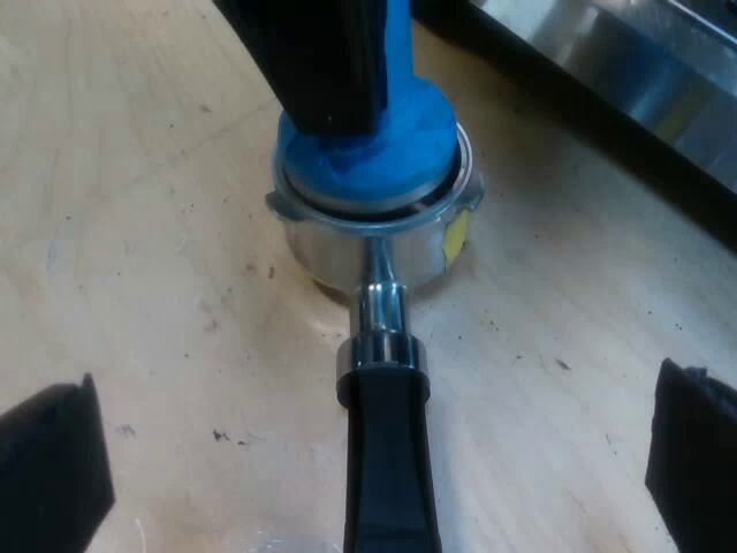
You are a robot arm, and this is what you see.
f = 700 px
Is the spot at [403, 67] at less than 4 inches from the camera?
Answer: Nope
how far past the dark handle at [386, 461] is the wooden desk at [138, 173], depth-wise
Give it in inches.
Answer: About 3.0 inches
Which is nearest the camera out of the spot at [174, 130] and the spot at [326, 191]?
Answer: The spot at [326, 191]
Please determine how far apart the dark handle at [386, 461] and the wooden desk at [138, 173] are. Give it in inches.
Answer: About 5.6 inches
